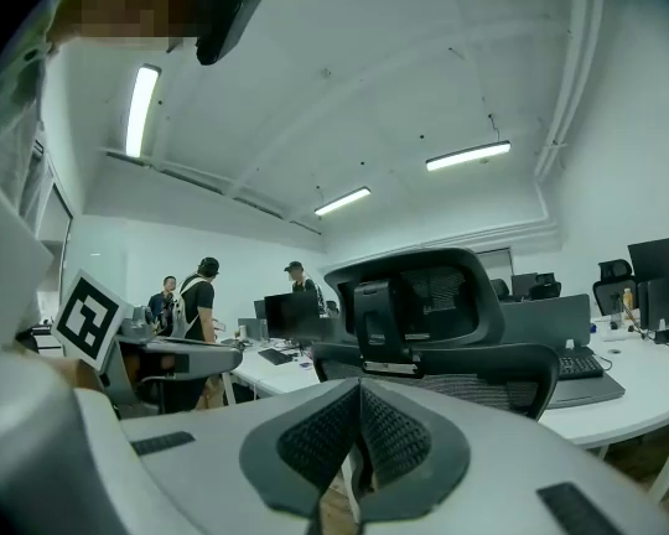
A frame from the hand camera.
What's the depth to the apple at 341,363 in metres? This image doesn't seem to have an apple in it.
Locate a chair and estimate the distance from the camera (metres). 423,301, 0.27 m
